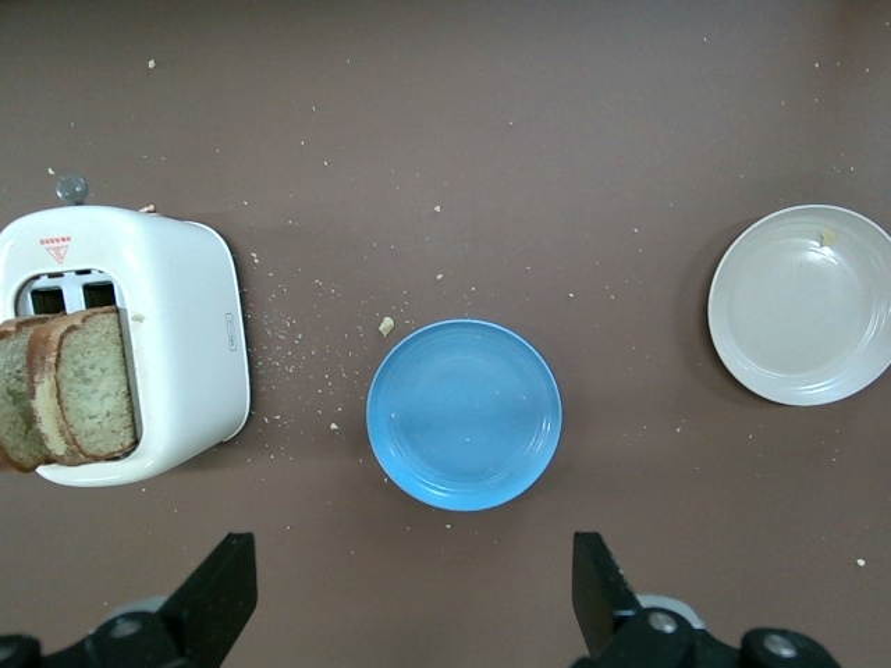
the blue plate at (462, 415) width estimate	19.8 cm
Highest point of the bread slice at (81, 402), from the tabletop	22.5 cm
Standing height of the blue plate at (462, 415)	1.9 cm
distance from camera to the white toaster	43.3 cm
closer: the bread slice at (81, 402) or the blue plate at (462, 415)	the bread slice
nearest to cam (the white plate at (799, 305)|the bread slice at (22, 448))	the bread slice
